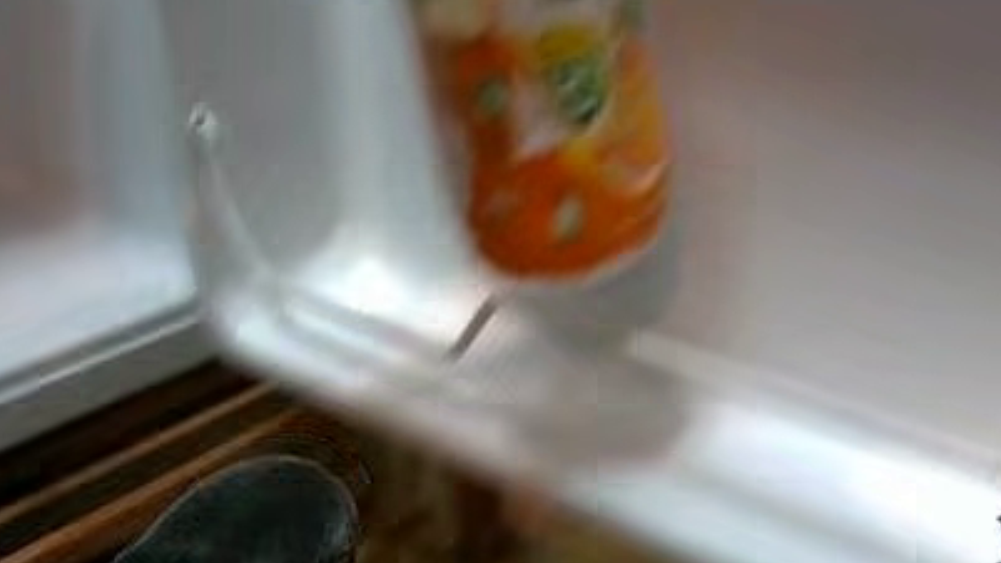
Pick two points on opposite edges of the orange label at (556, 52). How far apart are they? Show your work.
Physical size ≈ 5.0 cm
Edges: (428, 72), (642, 39)
Size in pixels = √((642 − 428)² + (72 − 39)²) = 217 px
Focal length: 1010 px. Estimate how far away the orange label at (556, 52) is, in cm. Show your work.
Distance from the camera = focal length × physical size ÷ size in pixels = 1010 × 5.0 ÷ 217 = 23.3 cm
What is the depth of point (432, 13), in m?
0.216
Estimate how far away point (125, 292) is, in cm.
42.7
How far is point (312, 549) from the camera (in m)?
0.090
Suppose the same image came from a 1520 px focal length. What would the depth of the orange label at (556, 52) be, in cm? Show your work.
Distance from the camera = focal length × physical size ÷ size in pixels = 1520 × 5.0 ÷ 217 = 35.0 cm
